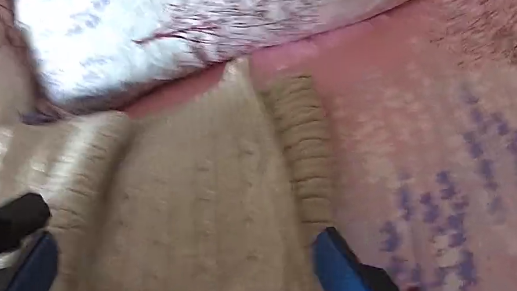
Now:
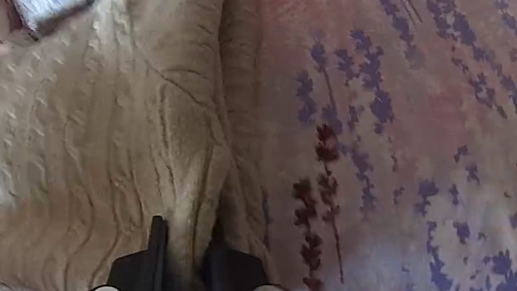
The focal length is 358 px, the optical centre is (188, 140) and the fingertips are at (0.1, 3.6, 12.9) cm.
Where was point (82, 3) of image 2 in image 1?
[118, 86]
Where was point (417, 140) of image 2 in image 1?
out of view
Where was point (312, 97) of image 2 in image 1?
[398, 254]
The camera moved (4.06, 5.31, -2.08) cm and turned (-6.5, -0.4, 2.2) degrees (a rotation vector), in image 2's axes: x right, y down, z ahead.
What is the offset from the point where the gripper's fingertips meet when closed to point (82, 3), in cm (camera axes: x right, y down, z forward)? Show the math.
Same point in image 1: (118, 86)
Lens distortion: too large to triangulate
Depth ≈ 31.3 cm
Right of the camera ≈ -10.1 cm
Down from the camera ≈ -13.1 cm
Offset = (right, down, depth) − fingertips = (-10.1, -13.1, 31.3) − (0.1, 3.6, 12.9) = (-10.2, -16.7, 18.4) cm
Between the fingers? no
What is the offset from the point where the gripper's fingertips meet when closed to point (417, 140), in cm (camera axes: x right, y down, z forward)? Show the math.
Same point in image 1: out of view, so can't triangulate
Depth ≈ 12.3 cm
Right of the camera ≈ 9.3 cm
Down from the camera ≈ 0.0 cm
Offset = (right, down, depth) − fingertips = (9.3, 0.0, 12.3) − (0.1, 3.6, 12.9) = (9.2, -3.6, -0.6) cm
Between the fingers? no
